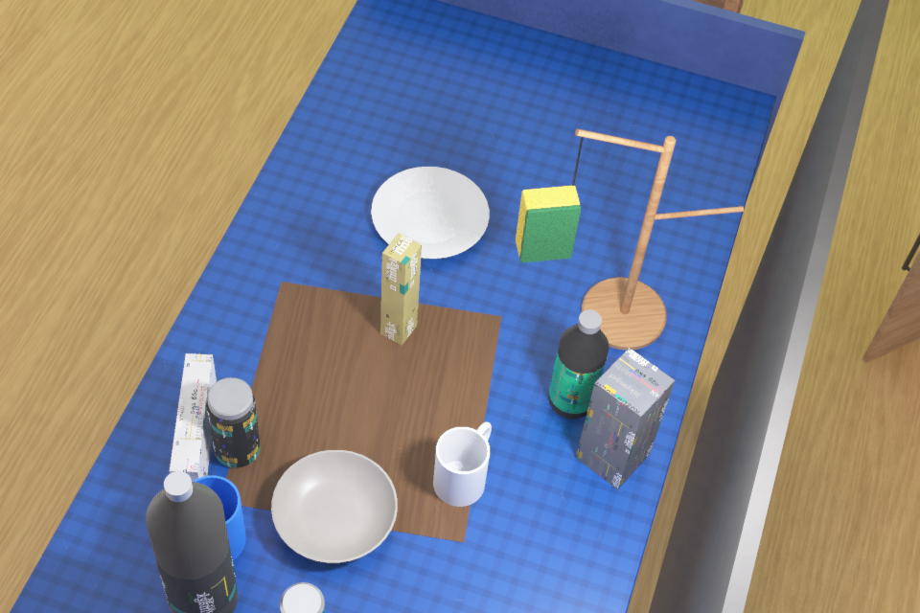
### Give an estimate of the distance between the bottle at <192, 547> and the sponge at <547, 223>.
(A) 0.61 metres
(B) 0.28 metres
A

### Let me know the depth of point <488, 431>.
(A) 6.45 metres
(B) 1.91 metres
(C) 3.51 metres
B

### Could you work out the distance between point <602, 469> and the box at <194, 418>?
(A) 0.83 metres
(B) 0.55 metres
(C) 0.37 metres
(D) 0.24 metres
B

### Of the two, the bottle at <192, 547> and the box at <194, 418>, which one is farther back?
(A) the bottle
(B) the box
B

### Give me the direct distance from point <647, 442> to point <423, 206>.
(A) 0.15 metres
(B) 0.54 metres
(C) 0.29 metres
B

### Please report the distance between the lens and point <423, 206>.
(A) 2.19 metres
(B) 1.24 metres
A

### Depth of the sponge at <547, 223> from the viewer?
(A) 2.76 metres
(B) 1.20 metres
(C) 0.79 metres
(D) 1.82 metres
D

